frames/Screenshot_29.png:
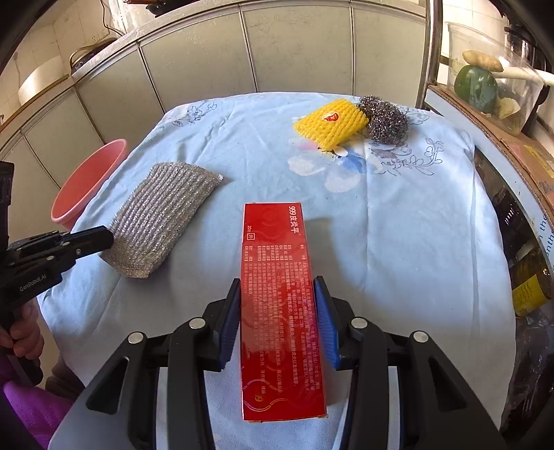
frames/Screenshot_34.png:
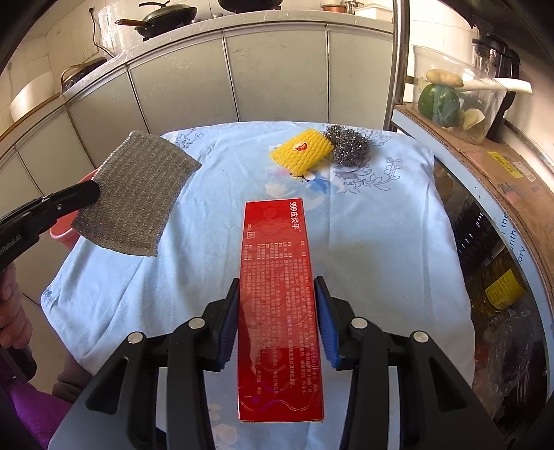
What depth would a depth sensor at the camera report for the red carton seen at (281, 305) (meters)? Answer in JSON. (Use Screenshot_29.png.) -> {"estimate_m": 0.104}
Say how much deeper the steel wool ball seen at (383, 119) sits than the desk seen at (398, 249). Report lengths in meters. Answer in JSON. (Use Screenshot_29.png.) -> {"estimate_m": 0.058}
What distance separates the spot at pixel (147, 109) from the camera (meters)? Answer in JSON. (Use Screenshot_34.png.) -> {"estimate_m": 0.655}
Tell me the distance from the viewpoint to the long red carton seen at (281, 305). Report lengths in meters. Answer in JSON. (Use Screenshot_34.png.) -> {"estimate_m": 0.103}
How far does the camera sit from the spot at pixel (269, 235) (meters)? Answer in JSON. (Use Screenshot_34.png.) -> {"estimate_m": 0.129}
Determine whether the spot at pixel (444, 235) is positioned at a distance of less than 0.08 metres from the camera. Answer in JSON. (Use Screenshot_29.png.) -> {"estimate": false}
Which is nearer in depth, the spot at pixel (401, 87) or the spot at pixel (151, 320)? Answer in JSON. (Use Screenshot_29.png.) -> {"estimate": "spot at pixel (151, 320)"}
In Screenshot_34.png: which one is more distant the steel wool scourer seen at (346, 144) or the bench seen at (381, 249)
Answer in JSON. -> {"estimate": "steel wool scourer"}
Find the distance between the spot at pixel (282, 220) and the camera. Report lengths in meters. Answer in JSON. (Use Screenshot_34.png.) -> {"estimate_m": 0.135}
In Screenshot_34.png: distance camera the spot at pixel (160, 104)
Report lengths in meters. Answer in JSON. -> {"estimate_m": 0.659}
